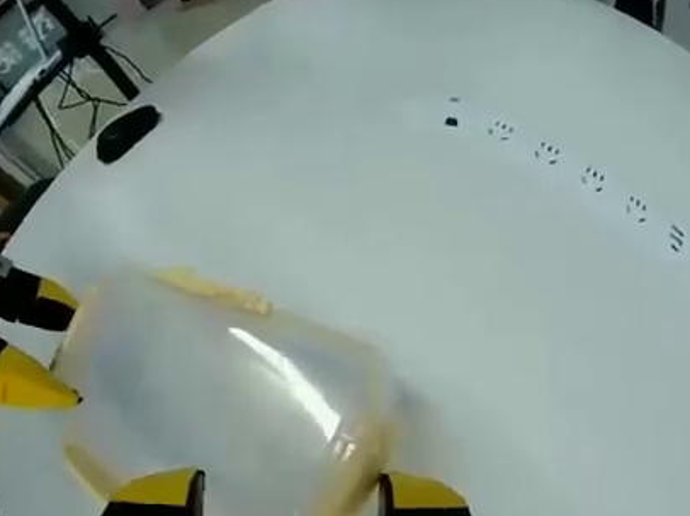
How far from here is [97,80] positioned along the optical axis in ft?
4.835

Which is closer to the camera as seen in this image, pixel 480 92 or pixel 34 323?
pixel 34 323

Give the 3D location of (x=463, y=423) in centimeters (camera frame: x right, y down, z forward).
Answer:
(6.7, 8.6, 17.0)

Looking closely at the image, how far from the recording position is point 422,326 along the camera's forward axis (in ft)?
0.666

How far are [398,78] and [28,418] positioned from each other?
50.9 centimetres

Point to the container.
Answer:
[221,418]

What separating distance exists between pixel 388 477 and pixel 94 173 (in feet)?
1.628

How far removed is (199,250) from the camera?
0.268 m

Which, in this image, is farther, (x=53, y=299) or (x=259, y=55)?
(x=259, y=55)

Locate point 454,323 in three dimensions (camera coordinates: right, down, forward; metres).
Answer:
(0.065, 0.036, 0.200)

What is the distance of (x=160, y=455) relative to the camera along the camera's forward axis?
0.159 m

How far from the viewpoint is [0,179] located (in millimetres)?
1109

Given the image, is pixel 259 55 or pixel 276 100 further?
pixel 259 55

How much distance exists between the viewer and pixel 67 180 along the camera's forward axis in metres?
0.413

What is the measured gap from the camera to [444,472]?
0.159 meters

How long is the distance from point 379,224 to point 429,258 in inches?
1.67

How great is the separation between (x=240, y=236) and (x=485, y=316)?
0.183m

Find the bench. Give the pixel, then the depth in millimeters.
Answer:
[502,325], 194 millimeters

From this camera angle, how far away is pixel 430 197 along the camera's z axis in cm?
24.9
